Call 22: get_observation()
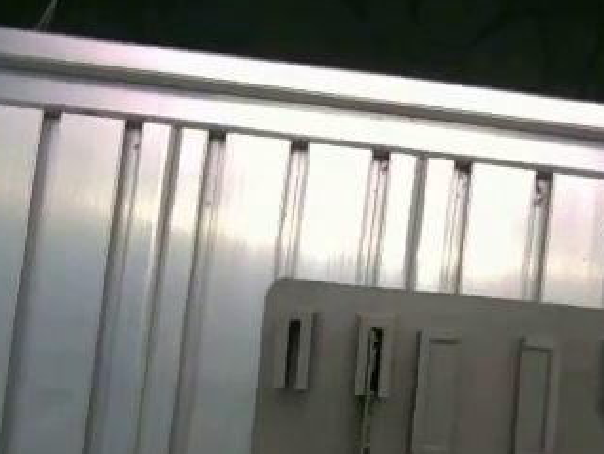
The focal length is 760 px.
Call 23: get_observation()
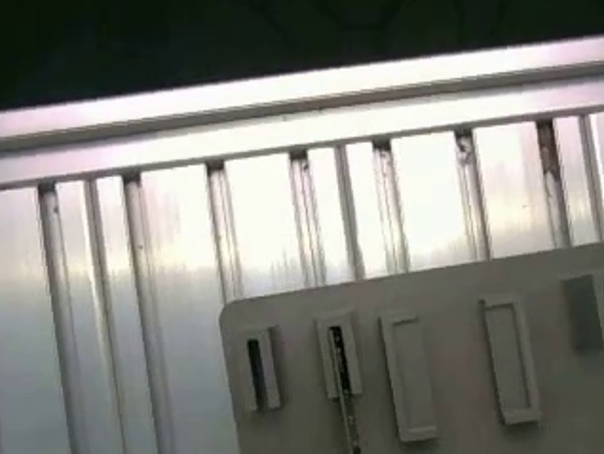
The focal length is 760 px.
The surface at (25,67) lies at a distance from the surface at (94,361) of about 97.8 centimeters.
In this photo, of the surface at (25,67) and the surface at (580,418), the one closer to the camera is the surface at (580,418).
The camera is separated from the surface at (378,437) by 33.4 centimeters.
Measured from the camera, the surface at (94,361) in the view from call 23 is 35.6 centimeters away.
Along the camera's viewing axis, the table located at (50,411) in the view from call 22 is 35.7 centimeters out.
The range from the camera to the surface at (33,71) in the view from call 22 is 38.6 centimeters.
